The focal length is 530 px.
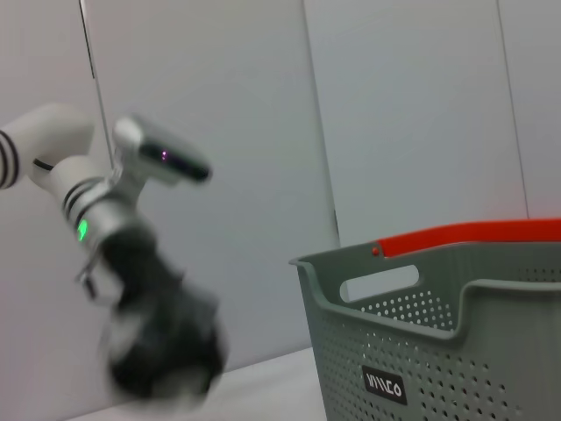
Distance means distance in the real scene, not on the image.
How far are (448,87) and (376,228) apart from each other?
0.856ft

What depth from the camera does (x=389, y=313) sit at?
626mm

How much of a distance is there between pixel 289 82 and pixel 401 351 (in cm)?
63.3

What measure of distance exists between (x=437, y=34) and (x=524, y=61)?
0.453 feet

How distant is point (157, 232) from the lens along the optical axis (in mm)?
834

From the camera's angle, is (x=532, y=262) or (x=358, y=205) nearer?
(x=532, y=262)

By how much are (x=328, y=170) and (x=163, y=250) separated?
0.32 metres

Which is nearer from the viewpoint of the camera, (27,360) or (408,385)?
(408,385)

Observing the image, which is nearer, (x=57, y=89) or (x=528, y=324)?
(x=528, y=324)

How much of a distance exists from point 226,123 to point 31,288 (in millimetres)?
386

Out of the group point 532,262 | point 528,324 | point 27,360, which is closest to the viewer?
point 528,324

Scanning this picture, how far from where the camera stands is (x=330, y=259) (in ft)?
1.97

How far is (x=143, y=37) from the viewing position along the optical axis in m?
0.83

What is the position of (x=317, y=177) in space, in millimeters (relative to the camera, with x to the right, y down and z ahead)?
(57, -61, 946)

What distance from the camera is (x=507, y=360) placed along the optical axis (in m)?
0.30

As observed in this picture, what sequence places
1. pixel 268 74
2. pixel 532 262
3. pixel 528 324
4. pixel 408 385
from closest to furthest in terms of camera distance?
1. pixel 528 324
2. pixel 408 385
3. pixel 532 262
4. pixel 268 74

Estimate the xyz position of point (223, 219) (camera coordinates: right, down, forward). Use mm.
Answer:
(-102, 13, 876)

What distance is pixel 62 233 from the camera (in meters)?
0.78

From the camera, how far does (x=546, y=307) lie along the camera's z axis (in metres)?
0.28

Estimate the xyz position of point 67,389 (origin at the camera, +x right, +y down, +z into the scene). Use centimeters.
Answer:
(-31.6, 25.8, 77.7)

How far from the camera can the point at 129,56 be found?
825 mm

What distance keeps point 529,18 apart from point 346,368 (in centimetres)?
40.3

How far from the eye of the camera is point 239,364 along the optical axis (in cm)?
87.2
